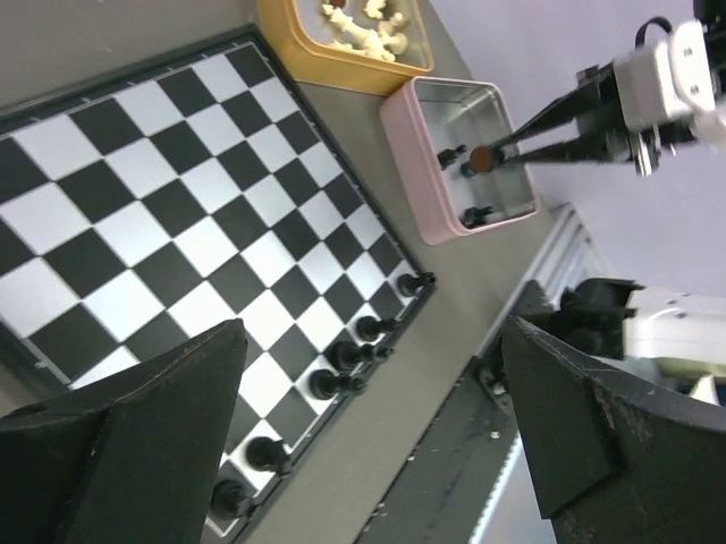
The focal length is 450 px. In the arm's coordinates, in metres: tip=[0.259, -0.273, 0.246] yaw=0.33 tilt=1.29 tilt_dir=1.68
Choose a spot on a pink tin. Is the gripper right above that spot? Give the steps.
Pink tin: pixel (401, 147)
Where the gripper would land: (195, 381)
Offset right in the image: about 0.190 m
Offset up in the image: about 0.269 m
Image right, in the arm's axes = (cos(yaw), sin(yaw)) = (cos(0.33), sin(0.33)) = (0.946, 0.324)
Image up, in the arm's axes = (-sin(yaw), cos(yaw)) = (-0.324, 0.946)
Move = offset right * image right + offset up * image up = 0.190 * (0.946, 0.324) + 0.269 * (-0.324, 0.946) = (0.093, 0.316) m
Goal = tip + move = (0.259, -0.273) + (0.093, 0.316) = (0.352, 0.043) m
Distance to move = sqrt(0.093^2 + 0.316^2) = 0.329 m
Lined up (within 0.02 m)? 0.329 >= 0.02, so no
